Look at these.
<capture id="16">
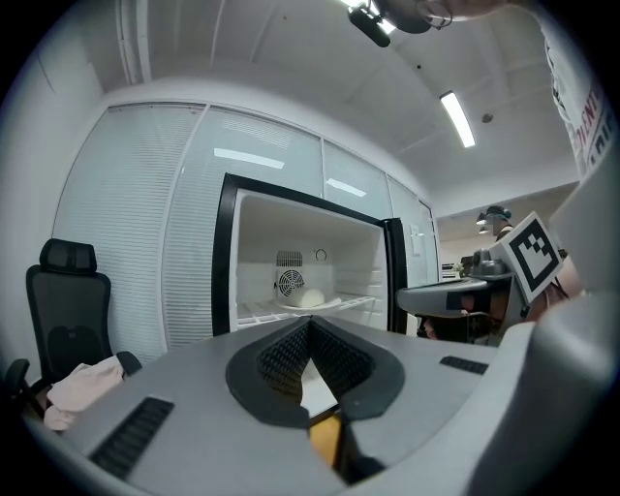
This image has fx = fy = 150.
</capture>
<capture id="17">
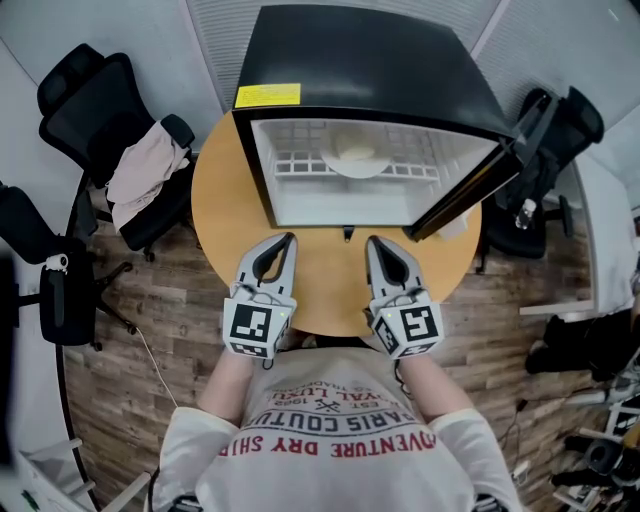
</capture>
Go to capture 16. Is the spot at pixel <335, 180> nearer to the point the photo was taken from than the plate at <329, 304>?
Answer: Nope
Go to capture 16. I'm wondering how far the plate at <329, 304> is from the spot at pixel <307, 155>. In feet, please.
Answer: Approximately 4.1 feet
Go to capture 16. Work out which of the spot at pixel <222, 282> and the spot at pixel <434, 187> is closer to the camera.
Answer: The spot at pixel <222, 282>
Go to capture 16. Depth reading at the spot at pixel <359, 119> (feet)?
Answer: Approximately 5.9 feet
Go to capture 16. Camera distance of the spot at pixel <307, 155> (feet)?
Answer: Approximately 3.8 feet
